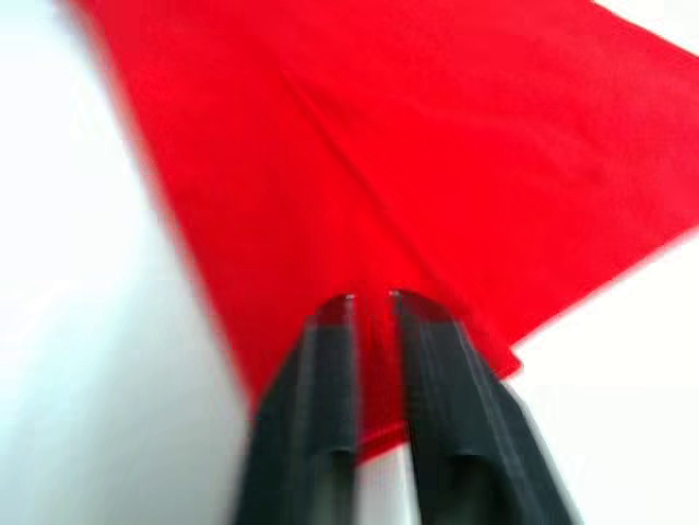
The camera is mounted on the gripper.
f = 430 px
Estimate how far from the lens pixel (649, 266) is.
137 mm
What's the z-distance of pixel (566, 132) from the camera?
164 mm
Estimate how far pixel (649, 266) lies from pixel (647, 231) in the physical scene.
13 mm
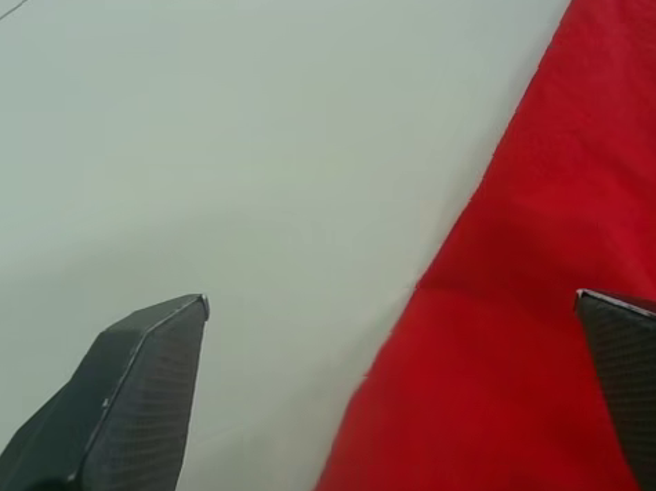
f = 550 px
Estimate how far from the lens pixel (601, 242) is.
137 mm
What's the z-distance of pixel (158, 396) from the camera?
74 mm
Estimate how far pixel (373, 328) lies from pixel (514, 95) in the physical scene.
105 mm
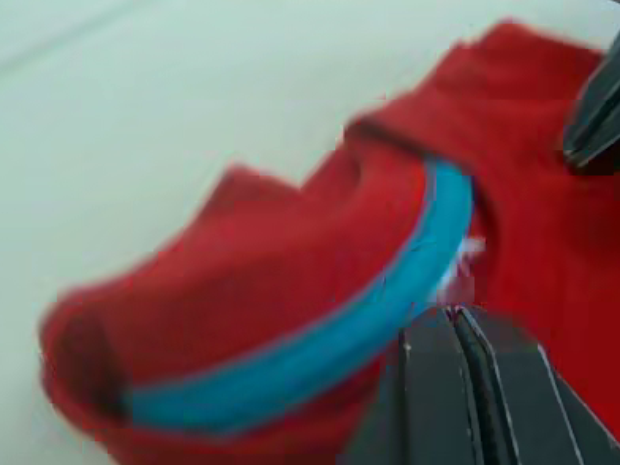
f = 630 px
Estimate how far from the lens pixel (318, 374) is.
117 mm
What's the z-distance of pixel (522, 258) from the camera?
144 mm
Estimate how far pixel (263, 323) lies from pixel (325, 328) in the physical scene.
13 mm
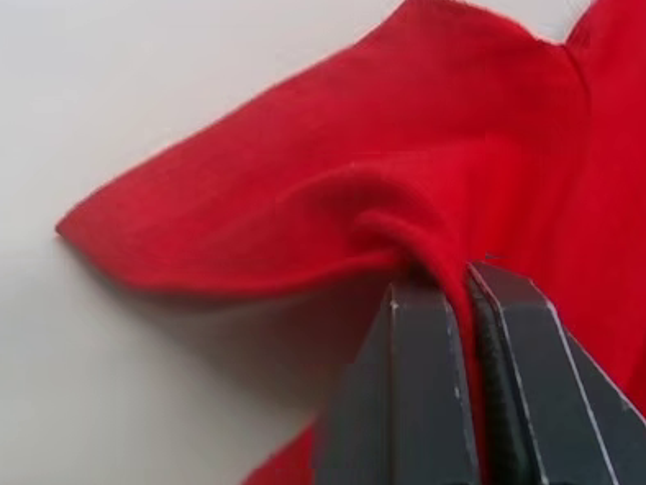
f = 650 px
Estimate how far from the lens pixel (436, 431) is.
59 mm
What's the z-distance of pixel (238, 108) from the camera?
155 mm
Estimate how far pixel (238, 108) lies from pixel (461, 10) in the physical scene.
64 mm
